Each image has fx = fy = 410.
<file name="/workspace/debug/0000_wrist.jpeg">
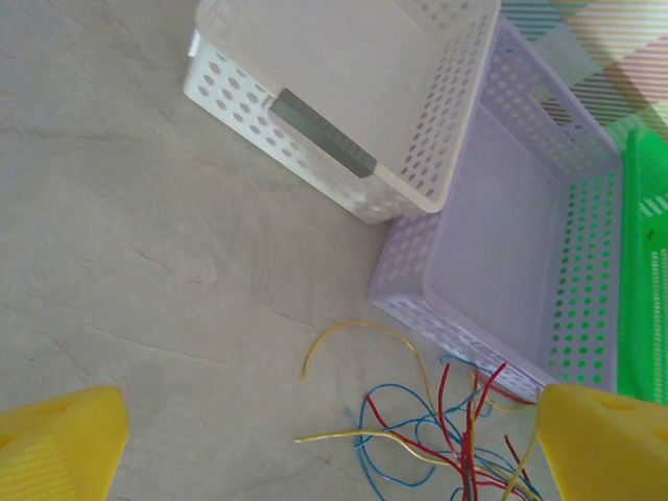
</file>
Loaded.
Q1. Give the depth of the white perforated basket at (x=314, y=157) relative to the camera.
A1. About 0.30 m from the camera.

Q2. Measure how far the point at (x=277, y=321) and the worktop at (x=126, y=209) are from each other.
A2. It comes to 0.13 m.

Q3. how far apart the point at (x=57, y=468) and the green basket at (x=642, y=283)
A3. It's about 0.51 m.

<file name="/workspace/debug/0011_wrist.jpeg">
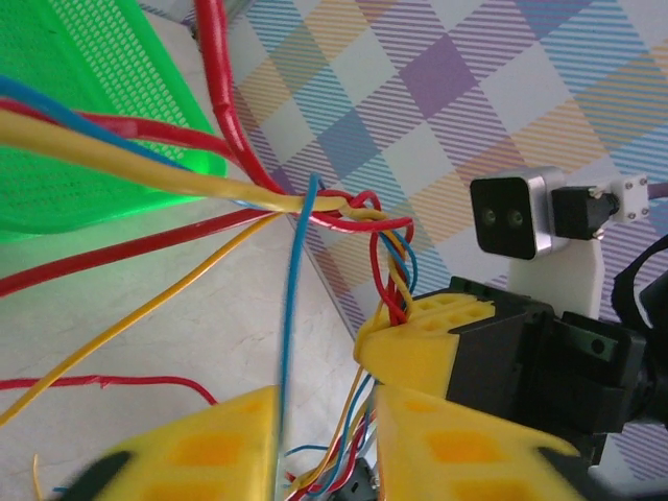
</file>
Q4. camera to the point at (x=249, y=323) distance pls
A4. Roughly 0.50 m.

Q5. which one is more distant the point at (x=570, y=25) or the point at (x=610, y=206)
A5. The point at (x=570, y=25), it's more distant.

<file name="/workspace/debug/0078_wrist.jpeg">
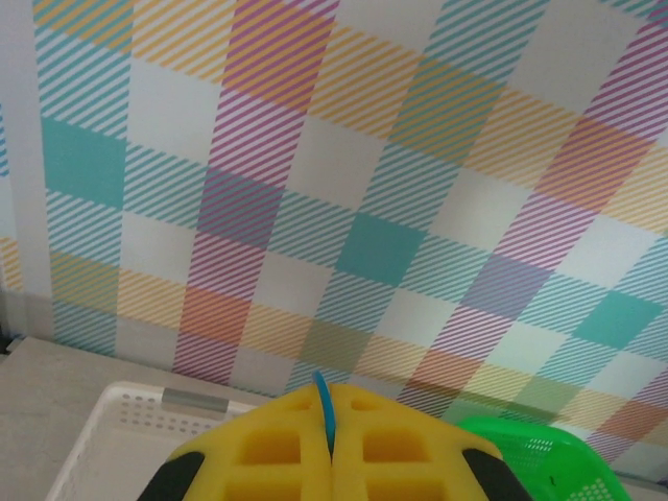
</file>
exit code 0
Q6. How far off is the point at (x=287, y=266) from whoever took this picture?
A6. Its depth is about 0.52 m.

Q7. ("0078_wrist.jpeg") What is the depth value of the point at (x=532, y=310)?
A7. I'd estimate 0.55 m.

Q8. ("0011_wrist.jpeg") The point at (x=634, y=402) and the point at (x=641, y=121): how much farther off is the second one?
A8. by 0.30 m

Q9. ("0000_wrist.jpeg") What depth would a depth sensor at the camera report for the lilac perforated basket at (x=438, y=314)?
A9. The camera is 0.29 m from the lilac perforated basket at (x=438, y=314).

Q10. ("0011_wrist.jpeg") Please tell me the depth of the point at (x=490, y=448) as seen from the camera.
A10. 0.07 m.

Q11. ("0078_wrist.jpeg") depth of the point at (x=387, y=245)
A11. I'd say 0.50 m.

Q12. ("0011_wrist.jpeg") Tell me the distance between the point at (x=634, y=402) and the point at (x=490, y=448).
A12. I get 0.19 m.

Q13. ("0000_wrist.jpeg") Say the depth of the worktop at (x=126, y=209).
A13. The depth is 0.27 m.

